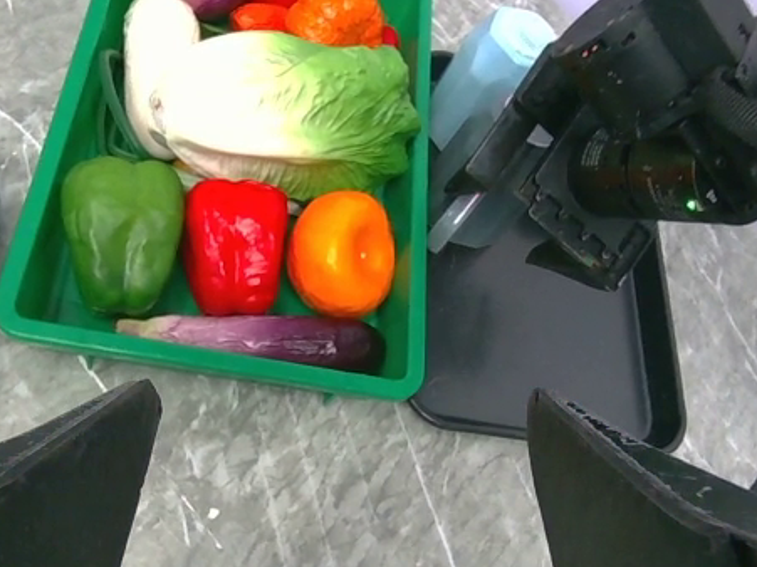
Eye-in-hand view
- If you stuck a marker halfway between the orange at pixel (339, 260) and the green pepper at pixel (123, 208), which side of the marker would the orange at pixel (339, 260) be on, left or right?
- Right.
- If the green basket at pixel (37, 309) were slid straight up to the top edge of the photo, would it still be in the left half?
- Yes.
